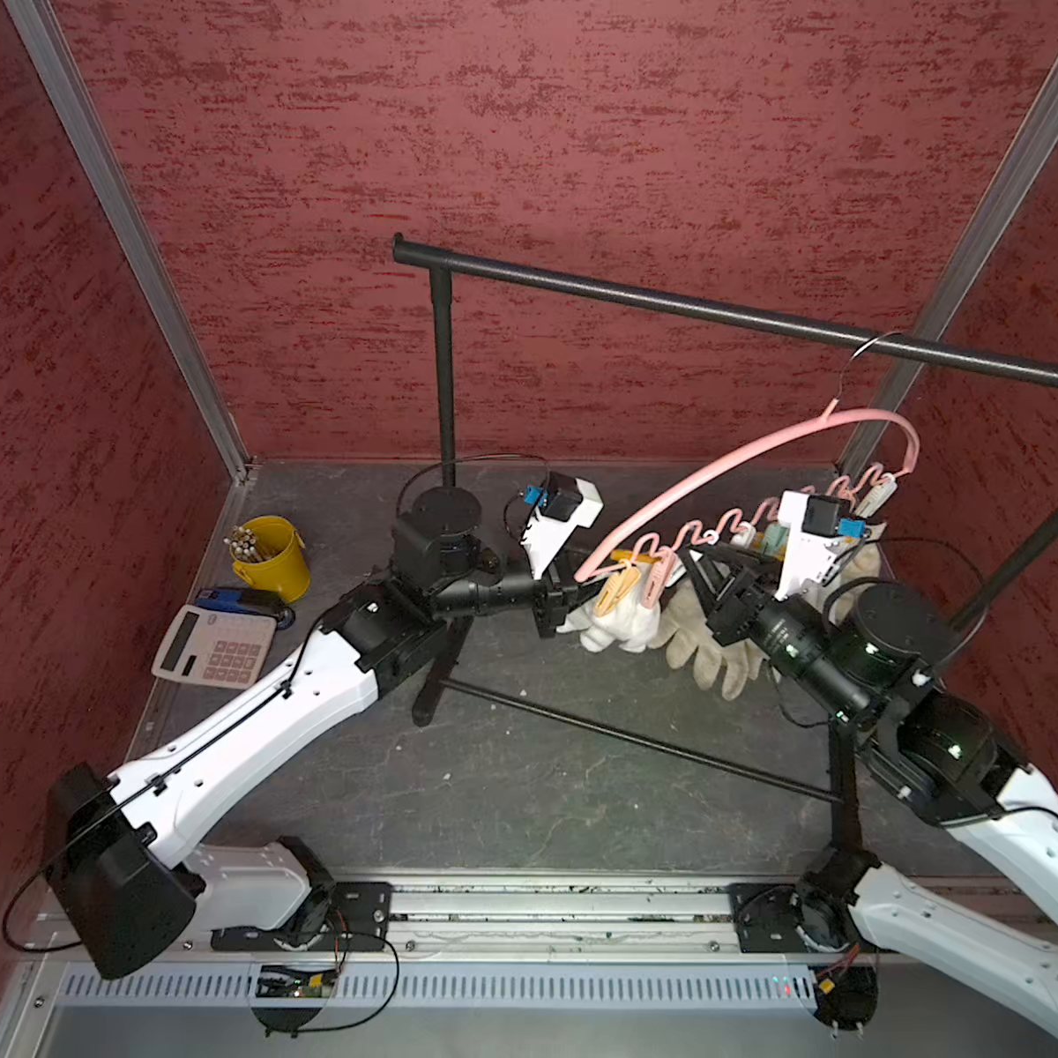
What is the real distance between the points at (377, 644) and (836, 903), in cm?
53.5
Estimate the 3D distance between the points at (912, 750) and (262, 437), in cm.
113.1
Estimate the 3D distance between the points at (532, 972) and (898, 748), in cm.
50.5
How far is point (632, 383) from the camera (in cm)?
110.9
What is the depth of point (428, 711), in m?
0.900
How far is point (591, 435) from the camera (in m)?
1.204
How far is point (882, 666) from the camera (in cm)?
44.5
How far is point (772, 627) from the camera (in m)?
0.532
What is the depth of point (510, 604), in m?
0.574
